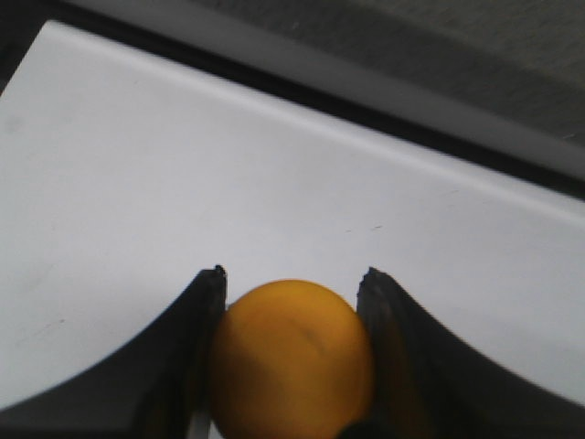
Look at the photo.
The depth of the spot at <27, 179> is 25.7 centimetres.
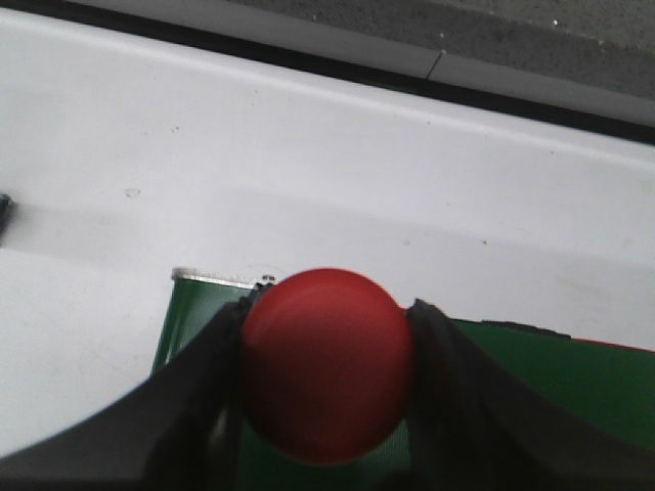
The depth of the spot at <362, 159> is 35.4 centimetres.
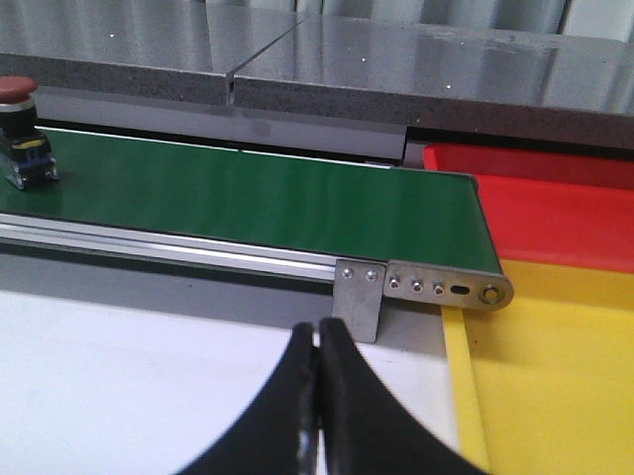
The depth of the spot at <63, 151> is 43.1 centimetres.
